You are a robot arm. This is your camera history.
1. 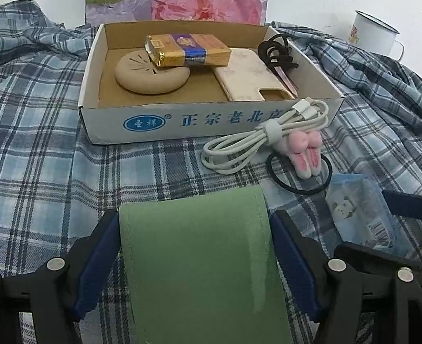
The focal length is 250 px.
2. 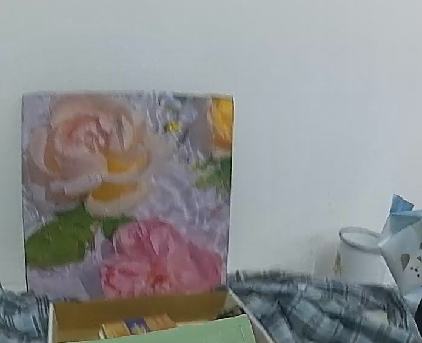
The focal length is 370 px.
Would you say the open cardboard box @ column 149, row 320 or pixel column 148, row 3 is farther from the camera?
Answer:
pixel column 148, row 3
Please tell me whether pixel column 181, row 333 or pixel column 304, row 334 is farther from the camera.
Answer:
pixel column 304, row 334
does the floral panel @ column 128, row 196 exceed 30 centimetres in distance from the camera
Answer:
yes
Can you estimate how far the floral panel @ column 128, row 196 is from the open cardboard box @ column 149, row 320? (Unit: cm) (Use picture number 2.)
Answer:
17.4
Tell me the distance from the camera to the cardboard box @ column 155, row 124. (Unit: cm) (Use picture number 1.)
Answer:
18.3
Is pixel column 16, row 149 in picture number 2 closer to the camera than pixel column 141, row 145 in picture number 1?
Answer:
no
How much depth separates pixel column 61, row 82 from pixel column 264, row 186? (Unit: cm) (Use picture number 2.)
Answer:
13.4
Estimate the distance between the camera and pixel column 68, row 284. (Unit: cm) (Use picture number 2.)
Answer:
47.4
